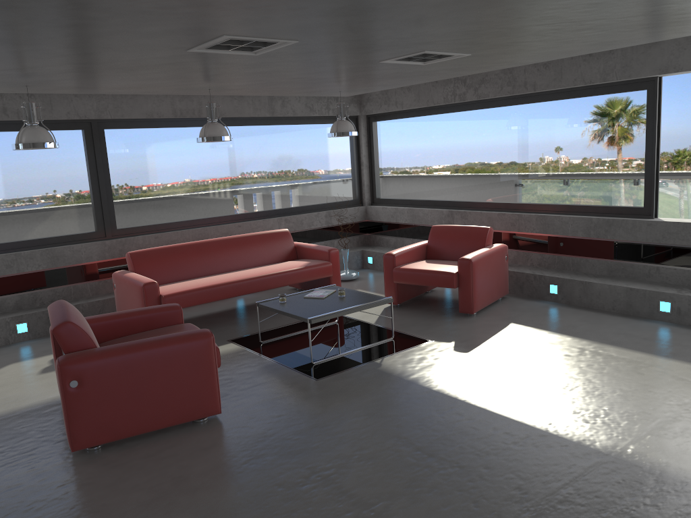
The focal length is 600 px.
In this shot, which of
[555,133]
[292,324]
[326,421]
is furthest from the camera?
[555,133]

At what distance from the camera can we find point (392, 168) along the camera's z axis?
9704 mm

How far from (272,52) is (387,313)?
3463mm

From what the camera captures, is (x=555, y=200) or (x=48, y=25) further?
(x=555, y=200)

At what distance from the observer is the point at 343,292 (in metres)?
6.13

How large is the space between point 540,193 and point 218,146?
4.44 m

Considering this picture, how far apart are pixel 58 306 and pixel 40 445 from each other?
979 mm

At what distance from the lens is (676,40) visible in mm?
5930

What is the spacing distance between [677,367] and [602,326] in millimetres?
1183

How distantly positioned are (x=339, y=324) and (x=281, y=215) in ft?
9.81

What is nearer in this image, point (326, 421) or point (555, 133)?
point (326, 421)

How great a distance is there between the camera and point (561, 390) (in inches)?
179

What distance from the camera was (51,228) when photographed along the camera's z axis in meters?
7.24

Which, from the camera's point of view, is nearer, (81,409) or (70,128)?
(81,409)

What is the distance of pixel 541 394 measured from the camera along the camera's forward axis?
4.49 metres

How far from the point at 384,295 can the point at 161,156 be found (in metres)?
3.52

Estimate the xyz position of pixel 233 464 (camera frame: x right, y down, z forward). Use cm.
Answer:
(-70, 129, 374)

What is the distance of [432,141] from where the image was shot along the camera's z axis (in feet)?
29.3

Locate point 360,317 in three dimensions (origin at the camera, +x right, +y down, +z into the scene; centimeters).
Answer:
(17, 67, 688)

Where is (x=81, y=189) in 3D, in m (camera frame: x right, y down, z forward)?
(-3.27, -0.86, 7.42)

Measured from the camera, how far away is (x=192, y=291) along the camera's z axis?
6.49m

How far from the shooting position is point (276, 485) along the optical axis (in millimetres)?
3474

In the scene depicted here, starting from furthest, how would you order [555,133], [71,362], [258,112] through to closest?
1. [258,112]
2. [555,133]
3. [71,362]
